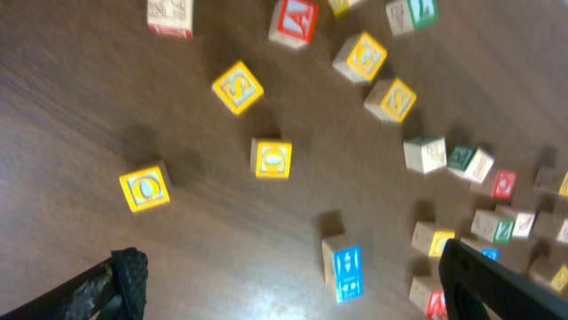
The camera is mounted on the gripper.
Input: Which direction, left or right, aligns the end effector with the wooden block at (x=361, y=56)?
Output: Going by the photo, right.
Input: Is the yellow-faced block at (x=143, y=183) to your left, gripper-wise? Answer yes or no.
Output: yes
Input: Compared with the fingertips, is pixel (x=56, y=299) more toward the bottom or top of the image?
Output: Pixel (x=56, y=299) is nearer the bottom of the image than the fingertips.
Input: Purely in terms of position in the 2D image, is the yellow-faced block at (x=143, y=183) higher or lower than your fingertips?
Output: The yellow-faced block at (x=143, y=183) is higher in the 2D image.
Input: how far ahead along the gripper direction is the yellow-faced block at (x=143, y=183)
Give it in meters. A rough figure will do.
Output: Approximately 0.12 m.
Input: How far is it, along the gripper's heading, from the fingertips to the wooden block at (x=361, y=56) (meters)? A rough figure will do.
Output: 0.20 m or so.
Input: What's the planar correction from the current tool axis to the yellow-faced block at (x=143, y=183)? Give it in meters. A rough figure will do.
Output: You'd move 0.11 m to the left and 0.04 m down.
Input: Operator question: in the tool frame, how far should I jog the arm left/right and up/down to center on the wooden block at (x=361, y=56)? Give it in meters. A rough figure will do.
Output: The alignment correction needed for the wooden block at (x=361, y=56) in the gripper frame is 0.07 m to the right and 0.04 m up.
